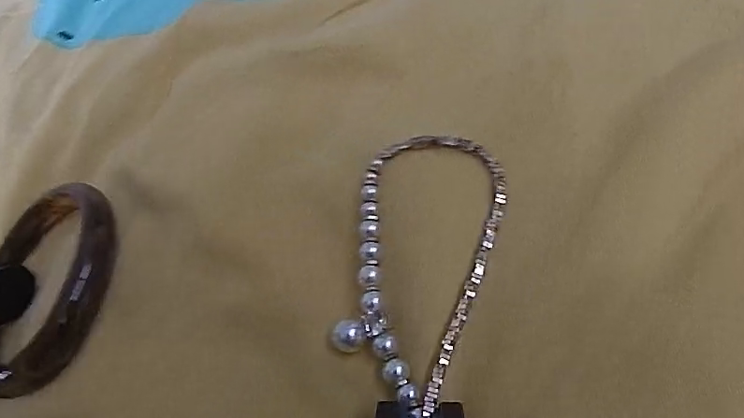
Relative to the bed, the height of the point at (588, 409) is 0.0 cm.
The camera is 10.6 cm above the bed.
